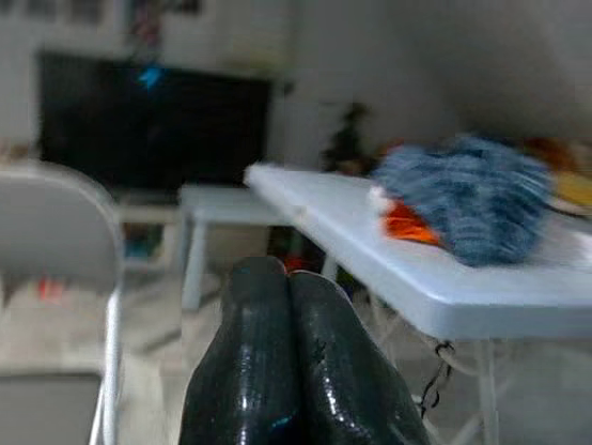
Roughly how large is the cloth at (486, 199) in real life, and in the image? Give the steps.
True span ≈ 19.2 cm
Edges: (436, 152), (535, 244)
Span in pixels = √((535 - 436)² + (244 - 152)²) = 135 px
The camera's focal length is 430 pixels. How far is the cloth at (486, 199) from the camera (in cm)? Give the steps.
Depth = focal length × true span / span in pixels = 430 × 19.2 / 135 = 61.2 cm
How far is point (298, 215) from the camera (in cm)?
81.6
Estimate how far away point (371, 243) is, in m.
0.603
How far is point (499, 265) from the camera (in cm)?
59.5
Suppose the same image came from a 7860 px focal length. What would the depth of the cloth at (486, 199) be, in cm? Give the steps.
Depth = focal length × true span / span in pixels = 7860 × 19.2 / 135 = 1117.9 cm
